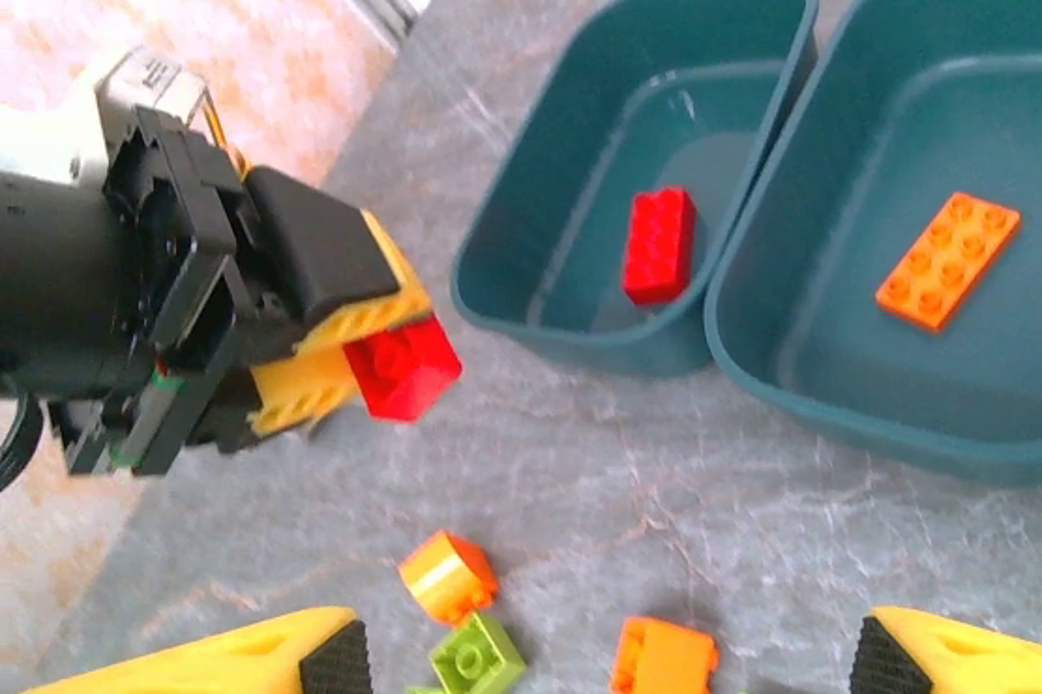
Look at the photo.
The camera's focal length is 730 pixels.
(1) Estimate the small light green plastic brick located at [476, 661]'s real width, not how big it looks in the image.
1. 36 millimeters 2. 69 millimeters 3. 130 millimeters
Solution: 1
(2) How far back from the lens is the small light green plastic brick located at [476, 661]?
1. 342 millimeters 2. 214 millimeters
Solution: 1
